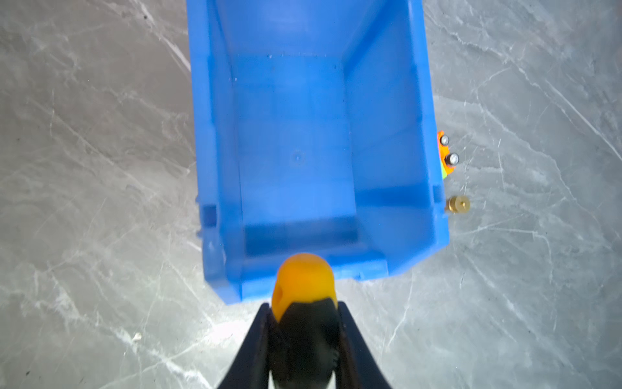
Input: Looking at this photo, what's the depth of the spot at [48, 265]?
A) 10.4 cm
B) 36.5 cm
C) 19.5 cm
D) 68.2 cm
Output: C
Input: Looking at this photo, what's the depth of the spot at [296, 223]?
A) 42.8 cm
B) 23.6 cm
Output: B
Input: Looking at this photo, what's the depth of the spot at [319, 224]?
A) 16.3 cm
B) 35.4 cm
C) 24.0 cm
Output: C
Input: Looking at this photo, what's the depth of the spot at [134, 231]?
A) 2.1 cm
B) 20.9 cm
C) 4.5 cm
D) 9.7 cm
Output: B
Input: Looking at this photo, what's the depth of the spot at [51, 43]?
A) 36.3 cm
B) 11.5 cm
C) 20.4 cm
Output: C
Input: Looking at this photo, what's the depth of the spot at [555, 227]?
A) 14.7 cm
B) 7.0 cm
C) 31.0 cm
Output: C
